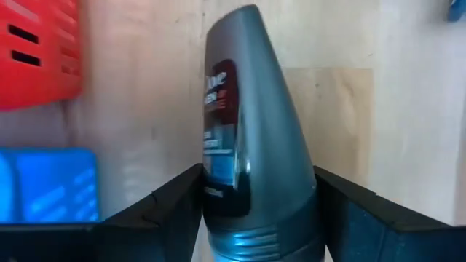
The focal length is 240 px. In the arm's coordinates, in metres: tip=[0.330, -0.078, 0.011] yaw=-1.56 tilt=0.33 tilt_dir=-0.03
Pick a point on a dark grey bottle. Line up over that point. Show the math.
Dark grey bottle: pixel (250, 138)
Spot straight below the gripper: (256, 174)
Error right in the picture ~ -0.006 m
Error up in the picture ~ 0.018 m
Picture right, in the arm's axes = (cos(yaw), sin(yaw)) = (cos(-1.56), sin(-1.56)) = (0.011, -1.000)
Picture up, in the arm's axes = (-sin(yaw), cos(yaw)) = (1.000, 0.011)
Move = error right * picture right + error up * picture up = -0.006 * (0.011, -1.000) + 0.018 * (1.000, 0.011) = (0.018, 0.006) m
Target = tip + move = (0.330, -0.078) + (0.018, 0.006) = (0.348, -0.072) m
Distance to move = sqrt(0.018**2 + 0.006**2) = 0.019 m
Lined up already (within 0.02 m)? 0.019 < 0.02, so yes
